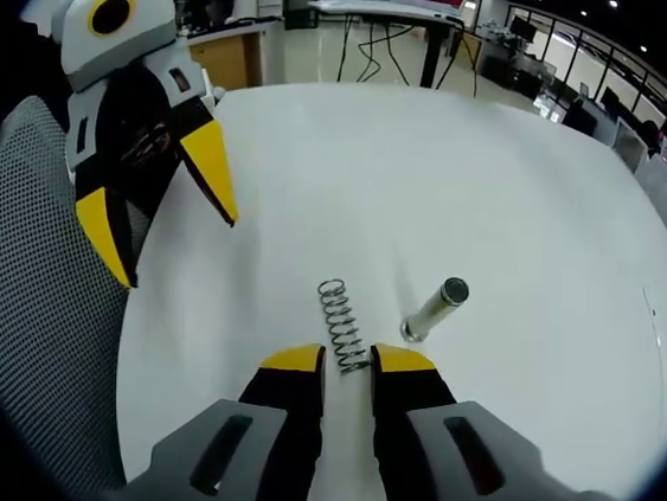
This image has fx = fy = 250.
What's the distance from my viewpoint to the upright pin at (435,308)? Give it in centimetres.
From the viewpoint of this photo, the upright pin at (435,308) is 9.5 cm away.
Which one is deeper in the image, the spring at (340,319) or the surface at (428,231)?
For the surface at (428,231) versus the spring at (340,319), the deeper object is the surface at (428,231).
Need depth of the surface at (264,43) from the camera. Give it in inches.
The surface at (264,43) appears at a camera distance of 62.2 in.
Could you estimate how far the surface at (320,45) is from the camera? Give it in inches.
Looking through the camera, the surface at (320,45) is about 110.9 in away.
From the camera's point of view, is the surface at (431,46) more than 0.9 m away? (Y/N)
N
